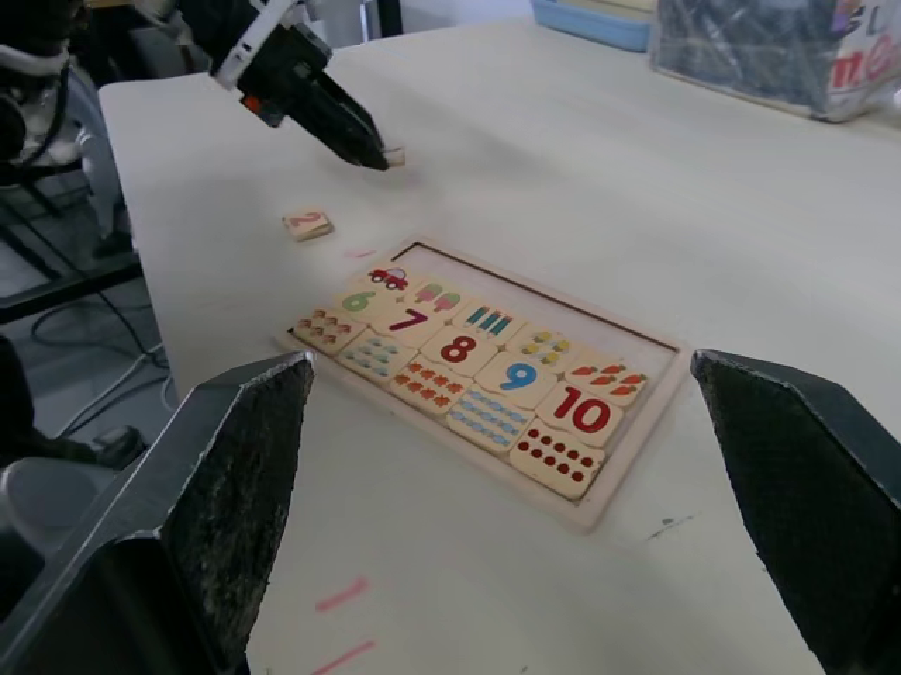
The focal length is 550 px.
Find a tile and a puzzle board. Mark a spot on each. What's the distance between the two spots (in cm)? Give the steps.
Tile: at (483, 415), depth ≈ 25.6 cm
Puzzle board: at (532, 383), depth ≈ 27.0 cm
Offset in the image plane ≈ 2.9 cm
Depth offset = 27.0 − 25.6 = 1.4 cm
Distance = √(offset in the image plane² + depth offset²) = √(2.9² + 1.4²) = 3.2 cm
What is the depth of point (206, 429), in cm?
6.6
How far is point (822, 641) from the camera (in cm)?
6.8
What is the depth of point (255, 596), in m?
0.073
